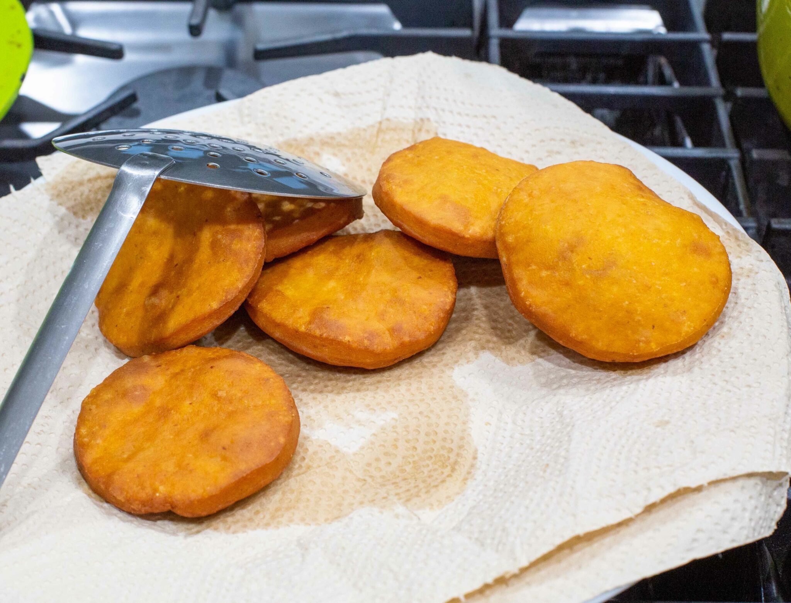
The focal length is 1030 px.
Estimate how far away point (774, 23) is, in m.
0.434
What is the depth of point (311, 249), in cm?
39.9
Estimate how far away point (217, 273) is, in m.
0.363
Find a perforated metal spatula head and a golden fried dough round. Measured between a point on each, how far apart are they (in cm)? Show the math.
Perforated metal spatula head: pixel (213, 161), depth ≈ 35.4 cm
Golden fried dough round: pixel (609, 262), depth ≈ 35.0 cm
Gap across the image ≈ 14.0 cm
Depth gap = 35.4 - 35.0 = 0.4 cm
Distance = √(gap across the image² + depth gap²) = √(14.0² + 0.4²) = 14.0 cm
